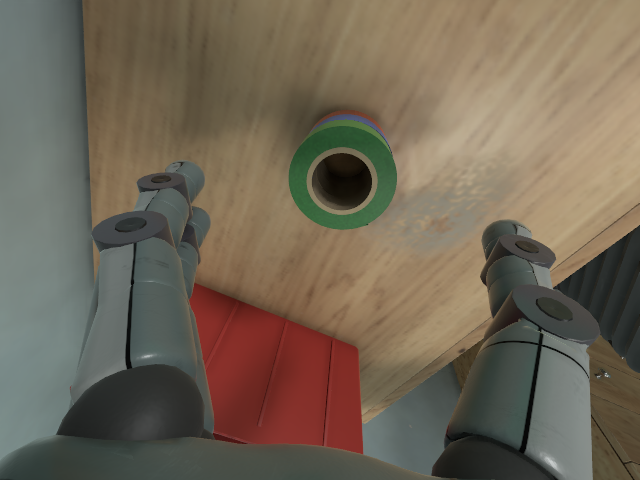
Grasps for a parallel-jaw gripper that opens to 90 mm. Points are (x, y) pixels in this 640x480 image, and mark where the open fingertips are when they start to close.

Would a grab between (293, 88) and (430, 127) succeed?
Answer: No

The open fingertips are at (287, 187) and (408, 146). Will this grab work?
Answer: Yes

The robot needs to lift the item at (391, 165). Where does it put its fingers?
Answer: [[282, 159], [406, 173]]

